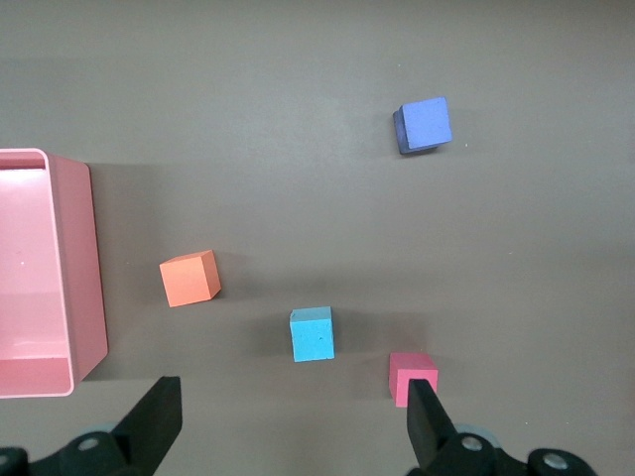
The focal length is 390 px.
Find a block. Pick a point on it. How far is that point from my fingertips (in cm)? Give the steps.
Where the fingertips would meet: pixel (296, 387), depth ≈ 16.4 cm
Block: pixel (190, 275), depth ≈ 52.8 cm
Ahead = object depth - fingertip depth = 52.8 - 16.4 = 36.4 cm
Right of the fingertips ≈ -16.8 cm
Down from the fingertips ≈ -1.7 cm
Straight-line distance = sqrt(ahead^2 + right^2 + down^2) = sqrt(36.4^2 + (-16.8)^2 + (-1.7)^2) = 40.1 cm
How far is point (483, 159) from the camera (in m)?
0.571
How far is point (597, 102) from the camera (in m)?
0.562
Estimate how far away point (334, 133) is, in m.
0.564
